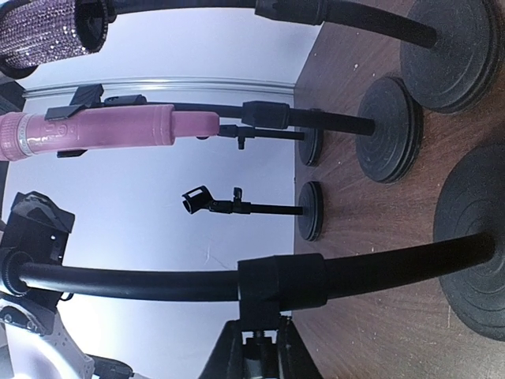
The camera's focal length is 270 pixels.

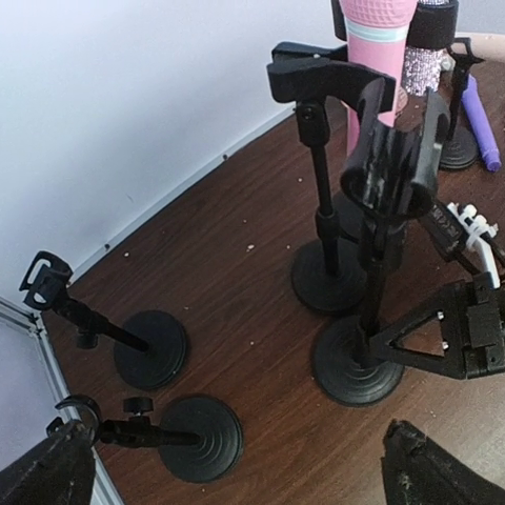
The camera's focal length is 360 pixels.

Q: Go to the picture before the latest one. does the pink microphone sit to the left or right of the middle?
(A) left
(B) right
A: A
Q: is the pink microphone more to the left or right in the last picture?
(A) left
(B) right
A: B
